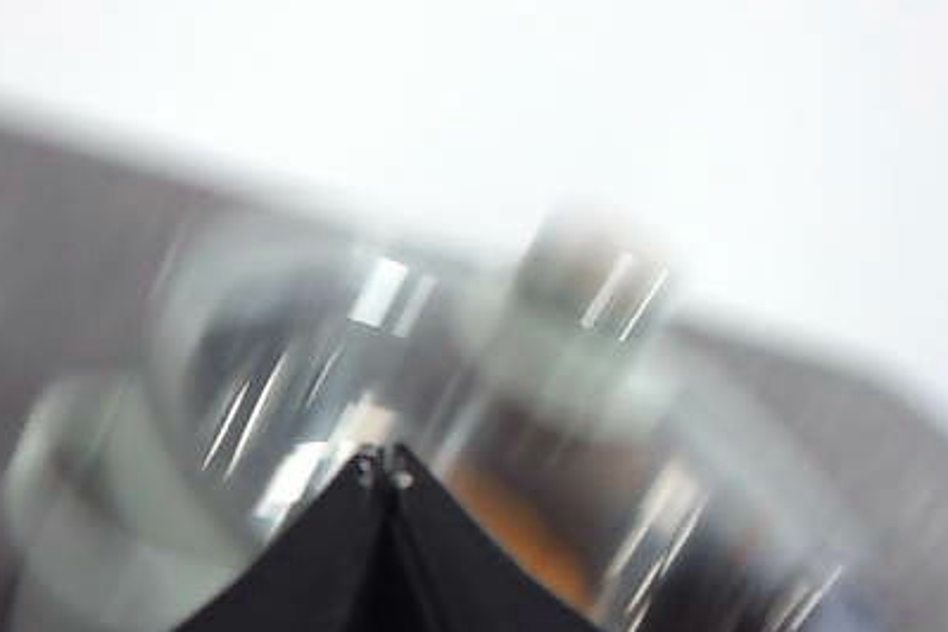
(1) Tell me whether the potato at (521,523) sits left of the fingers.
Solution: nope
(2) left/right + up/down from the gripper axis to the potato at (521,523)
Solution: right 5.0 centimetres, down 15.4 centimetres
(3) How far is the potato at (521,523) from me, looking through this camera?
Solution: 39.1 centimetres
